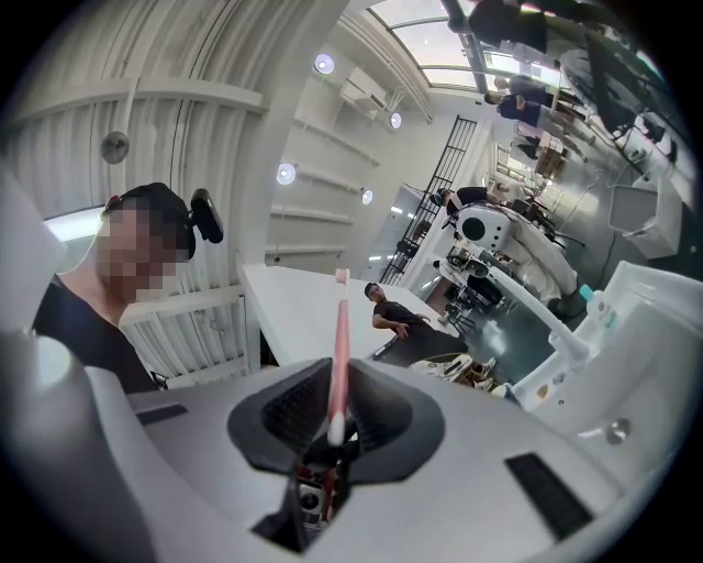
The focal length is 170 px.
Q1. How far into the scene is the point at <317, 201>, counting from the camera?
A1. Around 582 cm.

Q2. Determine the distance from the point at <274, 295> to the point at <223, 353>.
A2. Close to 205 cm.

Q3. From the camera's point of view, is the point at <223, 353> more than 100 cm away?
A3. yes

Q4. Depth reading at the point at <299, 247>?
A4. 643 cm or so.

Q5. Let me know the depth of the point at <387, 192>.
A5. Around 663 cm.

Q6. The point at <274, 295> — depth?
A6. 130 cm, roughly.

